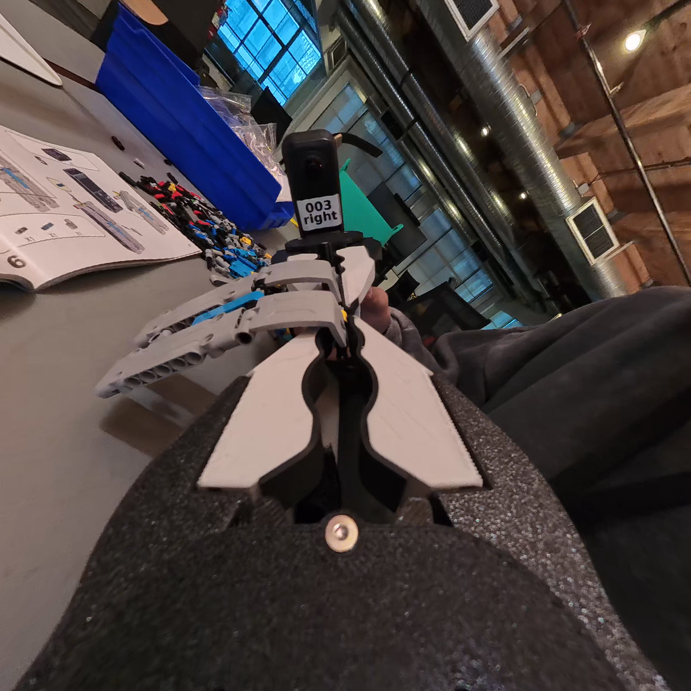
**Question:** How far are the grey tabletop near (56,430) and pixel (140,278) from each other?
**Answer:** 14.0 cm.

**Question:** How long would a straight line from the blue bin near (179,112) to the grey beam assembly near (209,337) be?
**Answer:** 47.2 cm.

**Question:** Which is the more distant of the grey tabletop near (56,430) and the open instruction booklet near (74,209)?
**Answer:** The open instruction booklet.

**Question:** Would pixel (560,204) be farther from the viewpoint than the grey beam assembly near (209,337)?
**Answer:** Yes.

**Question:** Can you tell how much farther the camera is from the blue bin near (179,112) than from pixel (647,465)?
**Answer:** 19.4 cm.

**Question:** quick q: pixel (657,75) under 100 cm from the cam?
**Answer:** No.

